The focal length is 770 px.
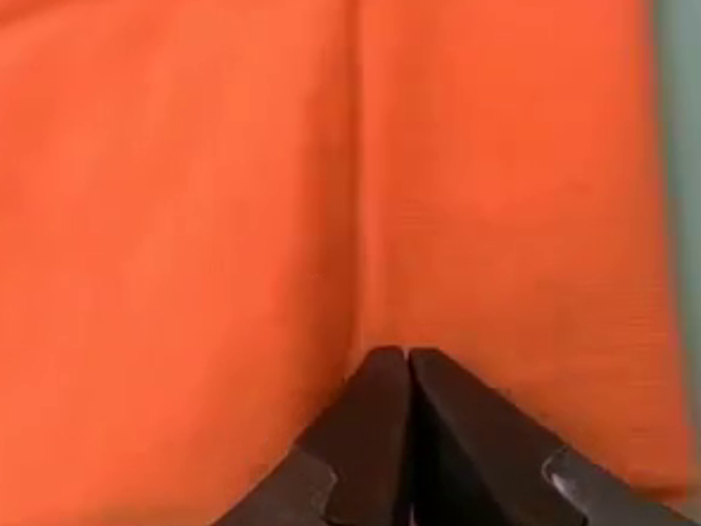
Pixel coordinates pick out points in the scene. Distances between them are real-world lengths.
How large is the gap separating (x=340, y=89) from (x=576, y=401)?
73 mm

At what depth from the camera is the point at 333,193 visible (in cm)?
14.4

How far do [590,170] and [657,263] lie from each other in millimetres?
20

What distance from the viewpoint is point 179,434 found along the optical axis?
137mm

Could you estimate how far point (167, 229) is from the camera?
152 millimetres

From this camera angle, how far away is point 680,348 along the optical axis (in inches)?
4.64

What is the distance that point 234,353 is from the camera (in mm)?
138

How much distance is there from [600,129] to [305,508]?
9.6cm

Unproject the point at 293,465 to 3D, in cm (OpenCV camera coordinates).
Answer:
(-0.5, 1.9, 7.1)

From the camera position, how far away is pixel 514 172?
0.14 meters

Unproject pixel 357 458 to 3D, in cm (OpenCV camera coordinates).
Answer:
(0.1, 1.8, 7.3)

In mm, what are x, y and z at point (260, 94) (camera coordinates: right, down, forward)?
(-18, -34, 154)

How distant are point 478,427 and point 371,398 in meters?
0.01

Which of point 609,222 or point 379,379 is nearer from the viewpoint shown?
point 379,379

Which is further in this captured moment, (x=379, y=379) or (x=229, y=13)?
(x=229, y=13)

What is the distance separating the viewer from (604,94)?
137mm

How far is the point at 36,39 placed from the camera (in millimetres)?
177

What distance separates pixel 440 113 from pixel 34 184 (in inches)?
3.54

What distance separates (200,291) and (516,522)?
0.09 m

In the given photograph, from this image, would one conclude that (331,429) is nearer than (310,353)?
Yes

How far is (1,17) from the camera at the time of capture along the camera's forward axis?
18.1 centimetres
